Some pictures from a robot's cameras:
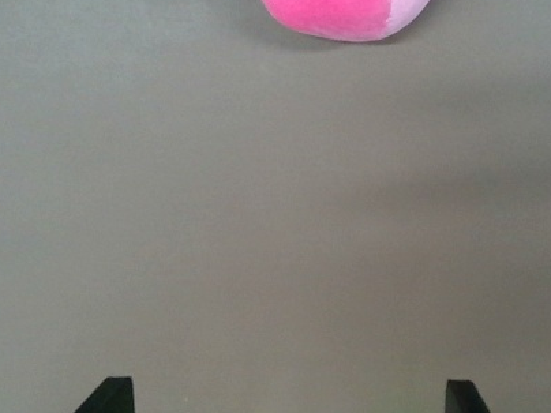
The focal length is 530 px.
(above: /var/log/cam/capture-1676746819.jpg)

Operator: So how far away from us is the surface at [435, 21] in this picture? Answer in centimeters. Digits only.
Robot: 55.0
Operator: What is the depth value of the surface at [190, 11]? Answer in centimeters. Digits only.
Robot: 56.7
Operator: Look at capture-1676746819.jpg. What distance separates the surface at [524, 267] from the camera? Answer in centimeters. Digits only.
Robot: 61.6
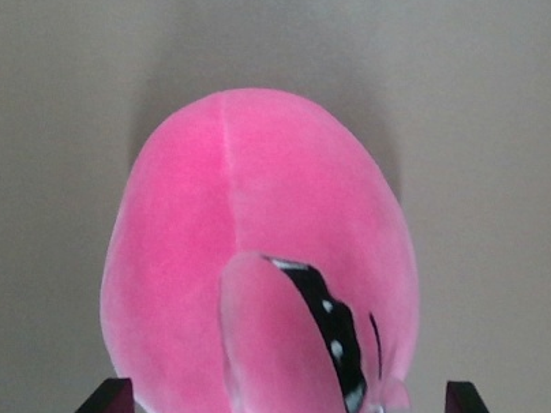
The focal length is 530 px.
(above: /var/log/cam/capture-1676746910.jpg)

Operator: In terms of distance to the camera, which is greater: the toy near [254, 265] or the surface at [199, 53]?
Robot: surface at [199, 53]
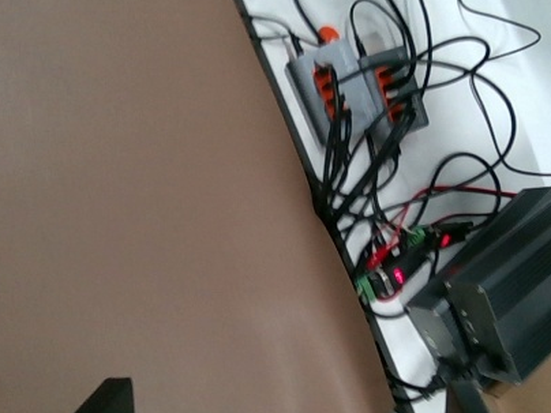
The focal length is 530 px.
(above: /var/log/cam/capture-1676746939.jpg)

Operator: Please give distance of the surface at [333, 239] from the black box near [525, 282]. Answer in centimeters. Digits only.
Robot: 20.4
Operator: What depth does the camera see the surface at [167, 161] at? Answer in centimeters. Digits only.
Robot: 48.4
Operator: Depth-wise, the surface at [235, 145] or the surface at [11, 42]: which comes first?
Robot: surface at [11, 42]
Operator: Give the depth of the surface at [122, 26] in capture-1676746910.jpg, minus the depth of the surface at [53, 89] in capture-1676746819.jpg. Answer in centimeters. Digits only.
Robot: -31.8
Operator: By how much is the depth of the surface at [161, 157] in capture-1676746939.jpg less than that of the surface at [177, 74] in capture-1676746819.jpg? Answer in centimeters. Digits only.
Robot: 10.3
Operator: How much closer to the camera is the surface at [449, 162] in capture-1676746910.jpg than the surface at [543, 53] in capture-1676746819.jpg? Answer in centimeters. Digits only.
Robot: 24.6
